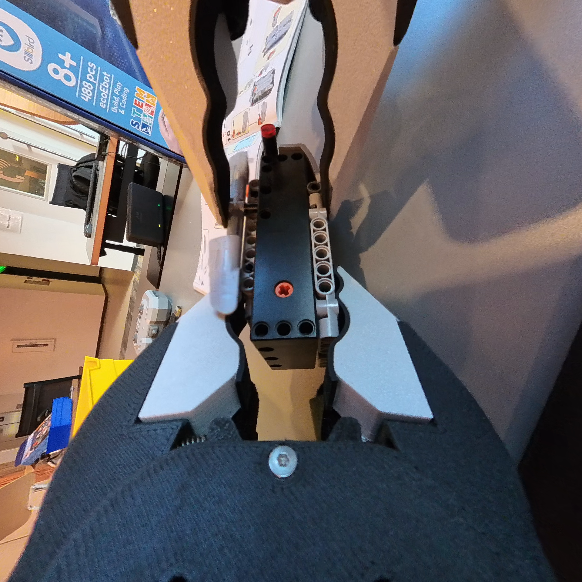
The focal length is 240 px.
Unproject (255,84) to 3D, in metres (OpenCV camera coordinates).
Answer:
(-0.037, -0.211, 0.250)

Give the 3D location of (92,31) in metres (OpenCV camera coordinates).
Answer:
(-0.215, -0.282, 0.265)

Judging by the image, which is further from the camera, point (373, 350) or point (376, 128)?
point (376, 128)

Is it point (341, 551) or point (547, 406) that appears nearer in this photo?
point (341, 551)

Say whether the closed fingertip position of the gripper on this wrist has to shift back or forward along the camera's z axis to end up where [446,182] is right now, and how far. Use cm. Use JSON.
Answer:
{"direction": "back", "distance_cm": 3.5}

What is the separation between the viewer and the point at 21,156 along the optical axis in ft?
9.860

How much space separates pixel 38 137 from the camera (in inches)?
120.44

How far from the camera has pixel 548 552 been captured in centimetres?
7.1

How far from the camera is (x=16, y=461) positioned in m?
1.577

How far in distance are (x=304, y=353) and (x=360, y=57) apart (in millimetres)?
105

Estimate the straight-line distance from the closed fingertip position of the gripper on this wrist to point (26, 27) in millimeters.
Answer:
363

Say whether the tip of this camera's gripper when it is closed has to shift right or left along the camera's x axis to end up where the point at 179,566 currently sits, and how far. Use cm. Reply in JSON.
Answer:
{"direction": "left", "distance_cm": 1.7}

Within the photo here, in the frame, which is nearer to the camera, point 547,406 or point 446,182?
point 547,406

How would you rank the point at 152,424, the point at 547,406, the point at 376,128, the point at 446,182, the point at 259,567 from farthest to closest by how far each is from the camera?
1. the point at 376,128
2. the point at 446,182
3. the point at 547,406
4. the point at 152,424
5. the point at 259,567

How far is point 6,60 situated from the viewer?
0.774ft

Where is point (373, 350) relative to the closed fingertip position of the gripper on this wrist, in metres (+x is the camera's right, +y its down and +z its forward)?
(0.028, 0.034, -0.073)

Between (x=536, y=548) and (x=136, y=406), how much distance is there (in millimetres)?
87

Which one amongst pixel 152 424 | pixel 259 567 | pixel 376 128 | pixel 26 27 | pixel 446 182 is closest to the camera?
pixel 259 567

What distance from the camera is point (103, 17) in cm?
26.7

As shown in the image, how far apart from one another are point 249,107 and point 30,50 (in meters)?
0.223

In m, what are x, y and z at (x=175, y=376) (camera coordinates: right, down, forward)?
(-0.034, 0.025, 0.072)

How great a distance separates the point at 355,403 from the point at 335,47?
0.110 m

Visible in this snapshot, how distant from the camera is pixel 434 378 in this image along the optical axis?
7.1 cm

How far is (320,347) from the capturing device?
9.8 cm

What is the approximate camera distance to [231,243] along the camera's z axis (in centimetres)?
10.7

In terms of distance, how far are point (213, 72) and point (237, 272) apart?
74 mm

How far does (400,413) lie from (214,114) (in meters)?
0.119
